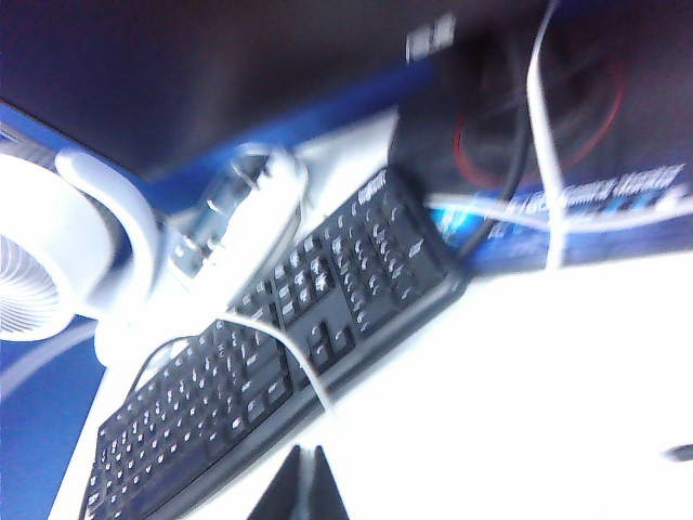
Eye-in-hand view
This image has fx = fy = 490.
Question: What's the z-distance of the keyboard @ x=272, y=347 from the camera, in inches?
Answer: 15.9 inches

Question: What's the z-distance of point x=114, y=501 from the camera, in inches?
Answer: 18.1 inches

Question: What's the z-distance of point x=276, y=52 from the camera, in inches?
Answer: 11.1 inches

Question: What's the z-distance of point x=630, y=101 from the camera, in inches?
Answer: 12.4 inches

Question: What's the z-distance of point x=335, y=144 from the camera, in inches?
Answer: 21.3 inches

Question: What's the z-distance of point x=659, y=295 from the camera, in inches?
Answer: 10.4 inches

